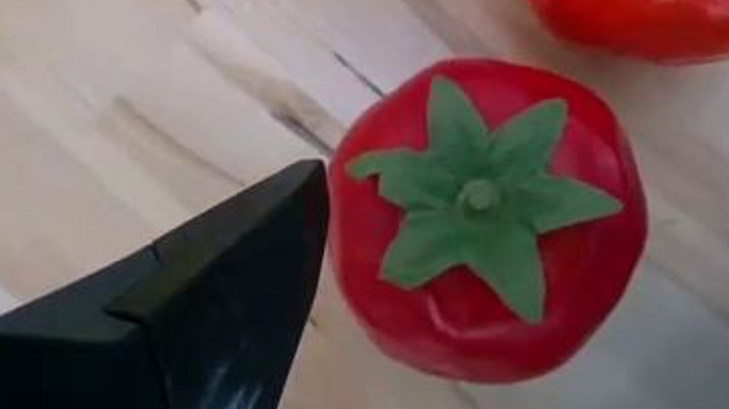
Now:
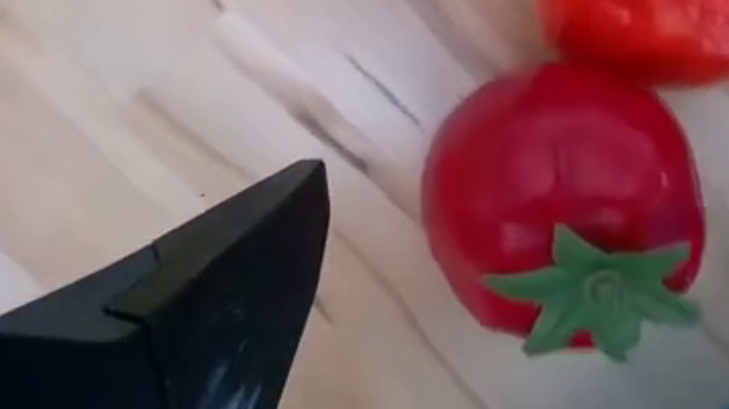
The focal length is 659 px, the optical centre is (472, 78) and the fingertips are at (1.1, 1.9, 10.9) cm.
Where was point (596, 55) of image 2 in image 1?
[585, 31]
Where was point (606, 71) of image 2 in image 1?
[598, 48]
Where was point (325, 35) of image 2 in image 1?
[307, 30]
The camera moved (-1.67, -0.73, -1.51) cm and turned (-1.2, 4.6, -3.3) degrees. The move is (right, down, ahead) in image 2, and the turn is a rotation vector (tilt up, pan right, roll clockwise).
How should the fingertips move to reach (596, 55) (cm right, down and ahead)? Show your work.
Same point in image 1: (585, 31)
Lens distortion: small
With the camera's turn undone = (585, 31) rotated by (1.2, -4.6, 3.3) degrees = (534, 23)
Parallax in x = 534 - 596 = -62 px
Pixels from centre = 534 - 472 = 62 px
Depth = (focal length × move right - pixels from centre × move ahead) / parallax = (659 × (-1.67) - 62 × (-1.51)) / (-62) = (-1100.53 - (-93.62)) / (-62) = -1006.91 / (-62) = 16.2 cm
Right of the camera = (x - centre x) × depth / focal length = (596 - 472) × 16.2 / 659 = 3.0 cm
Down from the camera = (y - centre y) × depth / focal length = (55 - 78) × 16.2 / 659 = -0.6 cm
From the fingertips = (right, down, depth) - fingertips = (3.0, -0.6, 16.2) - (1.1, 1.9, 10.9) = (1.9, -2.5, 5.3) cm
Is that point where the fingertips would close? no
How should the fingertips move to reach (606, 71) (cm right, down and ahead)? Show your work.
Same point in image 1: (598, 48)
Lens distortion: small
With the camera's turn undone = (598, 48) rotated by (1.2, -4.6, 3.3) degrees = (546, 40)
Parallax in x = 546 - 606 = -60 px
Pixels from centre = 546 - 472 = 74 px
Depth = (focal length × move right - pixels from centre × move ahead) / parallax = (659 × (-1.67) - 74 × (-1.51)) / (-60) = (-1100.53 - (-111.74)) / (-60) = -988.79 / (-60) = 16.5 cm
Right of the camera = (x - centre x) × depth / focal length = (606 - 472) × 16.5 / 659 = 3.4 cm
Down from the camera = (y - centre y) × depth / focal length = (71 - 78) × 16.5 / 659 = -0.2 cm
From the fingertips = (right, down, depth) - fingertips = (3.4, -0.2, 16.5) - (1.1, 1.9, 10.9) = (2.3, -2.1, 5.6) cm
Is that point where the fingertips would close? no
